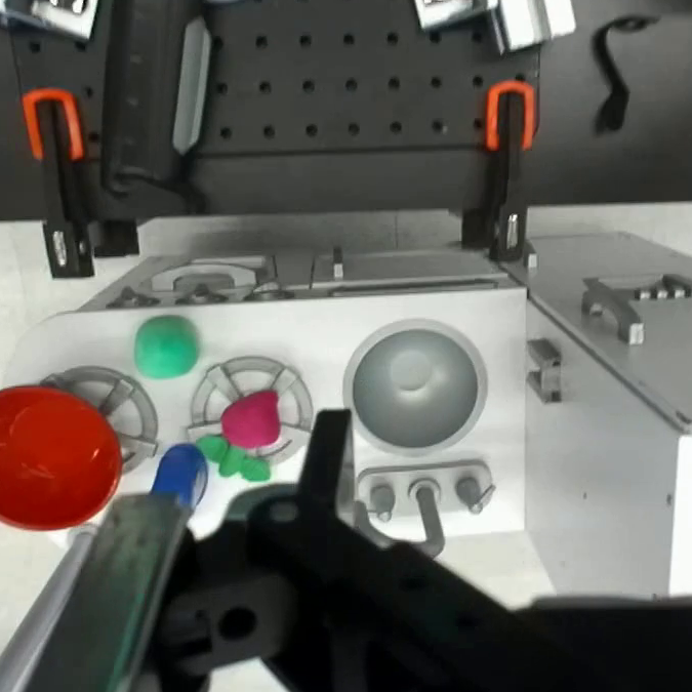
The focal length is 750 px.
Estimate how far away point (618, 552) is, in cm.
55.9
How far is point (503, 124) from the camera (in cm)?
42.8
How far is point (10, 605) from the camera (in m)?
1.380
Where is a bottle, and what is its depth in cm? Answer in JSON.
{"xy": [181, 473], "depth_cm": 79.2}
